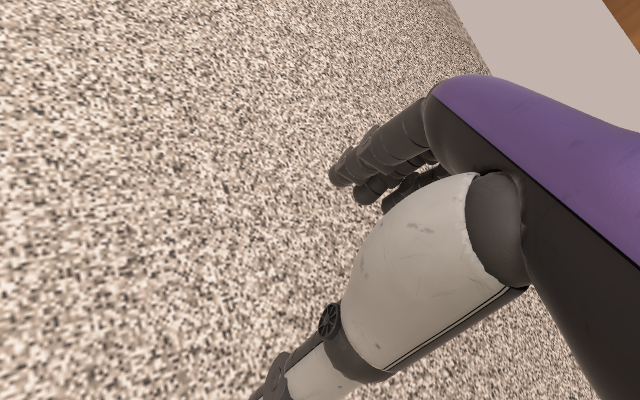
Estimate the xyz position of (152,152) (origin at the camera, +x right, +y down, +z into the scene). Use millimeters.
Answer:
(-244, -69, 557)

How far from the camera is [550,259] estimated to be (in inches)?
3.85

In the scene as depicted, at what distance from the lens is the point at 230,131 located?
64.7cm

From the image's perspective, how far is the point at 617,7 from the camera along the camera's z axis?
335.8 cm

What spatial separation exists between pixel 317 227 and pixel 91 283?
341mm

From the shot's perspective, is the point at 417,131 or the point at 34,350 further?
the point at 34,350

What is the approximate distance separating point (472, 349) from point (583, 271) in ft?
2.41

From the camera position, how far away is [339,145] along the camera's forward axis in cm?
77.7

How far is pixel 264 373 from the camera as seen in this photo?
509 mm

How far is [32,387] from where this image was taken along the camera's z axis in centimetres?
38.4

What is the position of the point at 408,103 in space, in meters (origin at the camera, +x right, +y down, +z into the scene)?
(0.227, -0.248, 0.983)

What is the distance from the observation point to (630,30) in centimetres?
330.9

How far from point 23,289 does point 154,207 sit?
0.17 meters

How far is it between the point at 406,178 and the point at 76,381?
15.74 inches

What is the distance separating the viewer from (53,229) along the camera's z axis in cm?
45.1

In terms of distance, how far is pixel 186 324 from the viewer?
0.48 m

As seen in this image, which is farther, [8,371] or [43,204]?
[43,204]

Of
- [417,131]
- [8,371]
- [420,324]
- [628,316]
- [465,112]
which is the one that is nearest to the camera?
[628,316]

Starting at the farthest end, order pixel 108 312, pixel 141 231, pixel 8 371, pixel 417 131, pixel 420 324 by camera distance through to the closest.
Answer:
pixel 141 231 > pixel 108 312 > pixel 8 371 > pixel 417 131 > pixel 420 324

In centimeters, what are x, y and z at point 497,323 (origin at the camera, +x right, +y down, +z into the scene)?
(37.1, 25.8, 80.2)

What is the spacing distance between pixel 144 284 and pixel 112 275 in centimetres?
3.8

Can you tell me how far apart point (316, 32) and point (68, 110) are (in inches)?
22.64

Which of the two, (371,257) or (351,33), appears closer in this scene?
(371,257)
